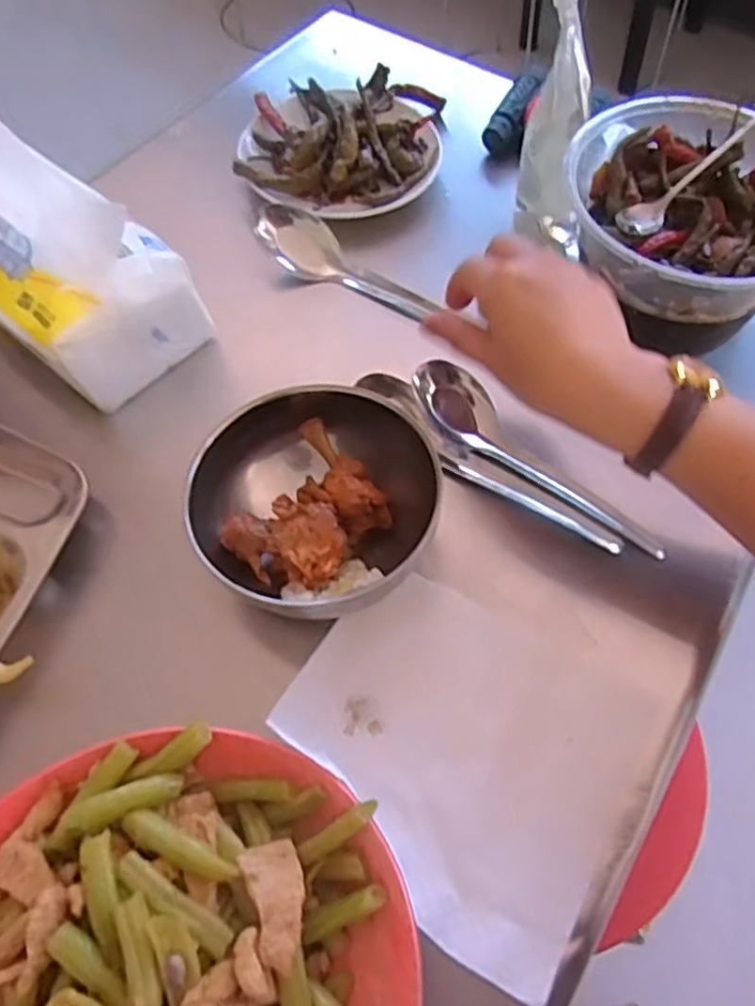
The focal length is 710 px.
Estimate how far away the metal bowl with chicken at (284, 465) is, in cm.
38.5
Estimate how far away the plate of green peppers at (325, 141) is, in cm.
53.2
